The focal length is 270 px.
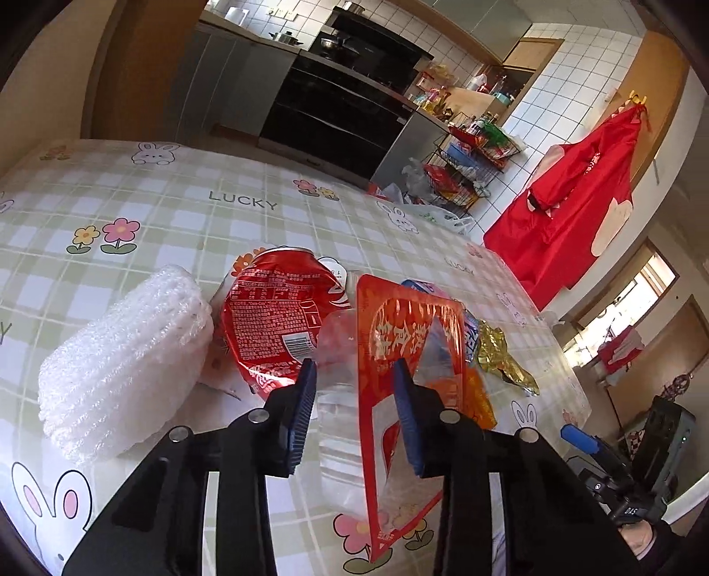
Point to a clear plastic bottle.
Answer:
[337,399]

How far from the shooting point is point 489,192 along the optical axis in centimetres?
141.0

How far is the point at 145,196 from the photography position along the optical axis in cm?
22.7

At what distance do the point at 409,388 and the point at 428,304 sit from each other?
7.1cm

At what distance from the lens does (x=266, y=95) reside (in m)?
1.415

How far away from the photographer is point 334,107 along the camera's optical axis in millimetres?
1556

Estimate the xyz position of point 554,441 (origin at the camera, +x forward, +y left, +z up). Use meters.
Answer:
(0.290, -0.314, -0.229)

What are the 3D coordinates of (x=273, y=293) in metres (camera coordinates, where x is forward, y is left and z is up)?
(0.174, 0.052, 0.001)

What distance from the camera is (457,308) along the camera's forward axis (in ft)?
0.610

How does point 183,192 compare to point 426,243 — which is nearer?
point 183,192

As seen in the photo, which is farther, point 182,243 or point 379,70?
point 379,70

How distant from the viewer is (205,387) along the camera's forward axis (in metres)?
0.151

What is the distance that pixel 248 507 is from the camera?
0.043 metres

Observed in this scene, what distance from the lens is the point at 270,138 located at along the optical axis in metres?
1.664

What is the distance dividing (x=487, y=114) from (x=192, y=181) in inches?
66.34

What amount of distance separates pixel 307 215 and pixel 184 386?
284 millimetres

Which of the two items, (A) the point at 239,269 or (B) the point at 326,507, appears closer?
(B) the point at 326,507

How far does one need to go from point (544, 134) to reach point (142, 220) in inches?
69.40
